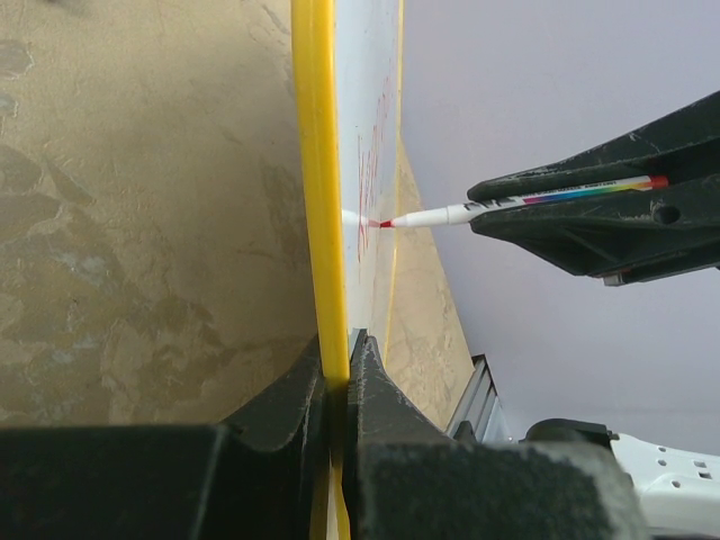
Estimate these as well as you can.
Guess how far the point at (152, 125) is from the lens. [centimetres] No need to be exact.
23 cm.

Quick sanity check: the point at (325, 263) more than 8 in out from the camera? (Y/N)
N.

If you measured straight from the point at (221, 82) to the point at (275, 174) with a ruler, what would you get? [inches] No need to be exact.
3 in.

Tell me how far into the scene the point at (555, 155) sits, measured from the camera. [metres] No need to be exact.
0.62 m.

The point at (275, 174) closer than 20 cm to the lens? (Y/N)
N.

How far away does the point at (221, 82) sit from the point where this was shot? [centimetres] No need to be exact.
30 cm.

